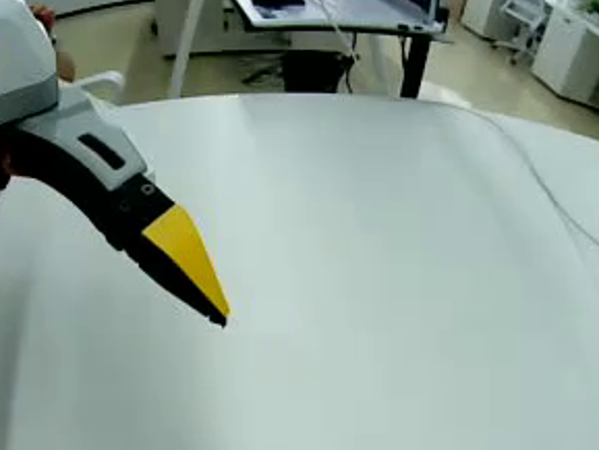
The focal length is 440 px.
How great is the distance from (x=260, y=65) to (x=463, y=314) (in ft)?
8.256

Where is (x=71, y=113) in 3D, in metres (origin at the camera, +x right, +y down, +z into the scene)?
(-0.097, -0.057, 0.176)

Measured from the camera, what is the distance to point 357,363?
11.37 inches

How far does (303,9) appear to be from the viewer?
56.8cm

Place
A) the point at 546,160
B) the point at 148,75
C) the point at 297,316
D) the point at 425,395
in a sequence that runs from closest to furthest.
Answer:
the point at 425,395, the point at 297,316, the point at 546,160, the point at 148,75

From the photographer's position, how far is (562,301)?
1.205 feet

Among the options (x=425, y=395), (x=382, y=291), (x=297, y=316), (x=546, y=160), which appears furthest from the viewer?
(x=546, y=160)

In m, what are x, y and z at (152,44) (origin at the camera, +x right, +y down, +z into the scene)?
(-0.919, -1.295, 2.733)

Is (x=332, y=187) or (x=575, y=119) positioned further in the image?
(x=575, y=119)

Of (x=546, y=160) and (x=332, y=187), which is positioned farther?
(x=546, y=160)

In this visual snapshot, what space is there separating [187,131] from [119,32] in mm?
3138

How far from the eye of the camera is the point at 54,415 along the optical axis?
0.760 ft

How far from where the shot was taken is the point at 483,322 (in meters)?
0.332

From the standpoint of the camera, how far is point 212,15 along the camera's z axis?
2.572 meters

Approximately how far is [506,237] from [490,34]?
413.8cm

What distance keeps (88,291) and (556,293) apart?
1.364 ft

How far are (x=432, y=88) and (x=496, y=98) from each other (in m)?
0.516

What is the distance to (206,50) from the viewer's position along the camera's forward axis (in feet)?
8.716

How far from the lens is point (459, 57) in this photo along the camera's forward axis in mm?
3219

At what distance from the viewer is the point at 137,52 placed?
2.614 m

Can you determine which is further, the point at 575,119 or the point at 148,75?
the point at 575,119

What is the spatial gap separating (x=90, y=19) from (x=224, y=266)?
13.225 ft

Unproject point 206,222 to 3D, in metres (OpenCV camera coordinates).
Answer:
(-0.079, -0.003, 0.373)
